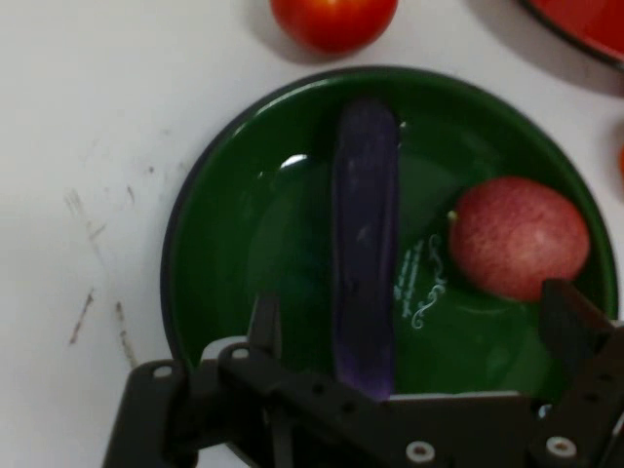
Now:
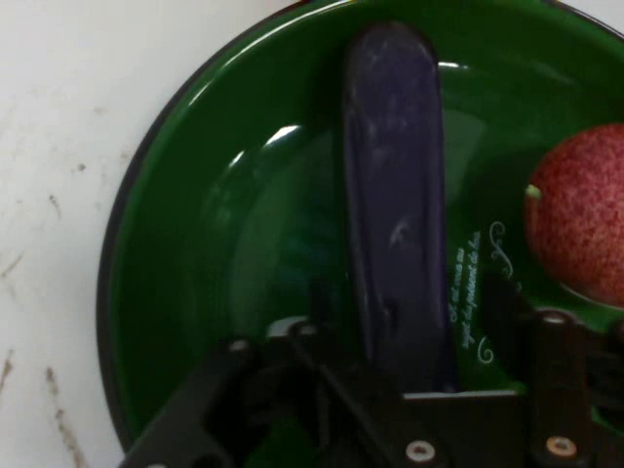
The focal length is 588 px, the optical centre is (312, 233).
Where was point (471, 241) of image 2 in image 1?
[416, 246]
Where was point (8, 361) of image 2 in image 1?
[90, 295]
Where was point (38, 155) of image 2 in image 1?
[122, 158]
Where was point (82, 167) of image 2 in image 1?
[151, 170]
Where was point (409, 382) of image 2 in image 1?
[359, 327]
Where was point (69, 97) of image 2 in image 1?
[147, 120]
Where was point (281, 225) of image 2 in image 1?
[286, 223]
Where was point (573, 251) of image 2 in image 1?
[472, 255]
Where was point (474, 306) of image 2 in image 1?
[413, 290]
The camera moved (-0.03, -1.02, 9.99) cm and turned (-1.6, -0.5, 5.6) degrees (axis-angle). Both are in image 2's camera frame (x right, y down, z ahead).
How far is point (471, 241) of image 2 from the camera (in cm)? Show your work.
Same point in image 1: (416, 246)
Lens distortion: small
Without the rotation = (416, 246) rotated by (1.6, 0.5, -5.6) degrees = (421, 219)
Disparity in x = 421 − 471 = -50 px
Pixels from centre = 421 − 312 = 109 px
Depth = (focal length × move right − pixels from centre × move ahead) ÷ disparity = (588 × (-0.03) − 109 × 9.99) ÷ (-50) = (-17.64 − 1088.91) ÷ (-50) = -1106.55 ÷ (-50) = 22.1 cm
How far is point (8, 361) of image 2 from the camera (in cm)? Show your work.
Same point in image 1: (90, 295)
Lens distortion: small
Without the rotation = (90, 295) rotated by (1.6, 0.5, -5.6) degrees = (103, 299)
Disparity in x = 103 − 8 = 95 px
Pixels from centre = 103 − 312 = -209 px
Depth = (focal length × move right − pixels from centre × move ahead) ÷ disparity = (588 × (-0.03) − (-209) × 9.99) ÷ 95 = (-17.64 − (-2087.91)) ÷ 95 = 2070.27 ÷ 95 = 21.8 cm
